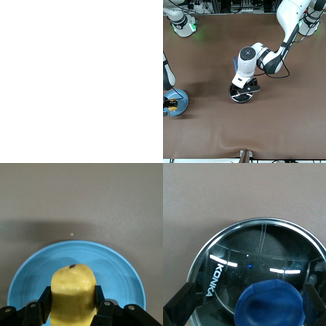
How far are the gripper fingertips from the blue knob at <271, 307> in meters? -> 0.023 m
